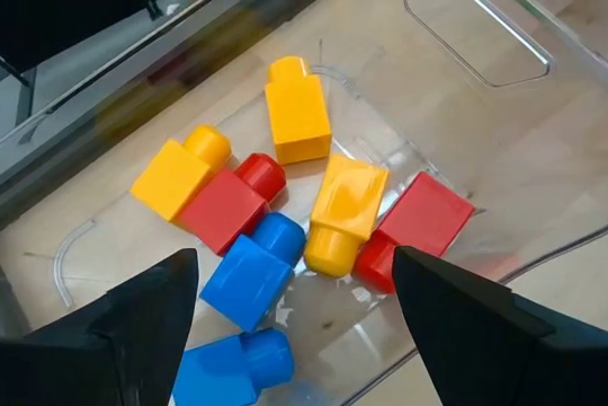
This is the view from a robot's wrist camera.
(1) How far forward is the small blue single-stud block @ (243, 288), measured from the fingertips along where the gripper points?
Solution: 2.3 inches
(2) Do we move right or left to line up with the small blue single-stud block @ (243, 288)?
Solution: Left
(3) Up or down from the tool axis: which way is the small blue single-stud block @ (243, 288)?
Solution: Down
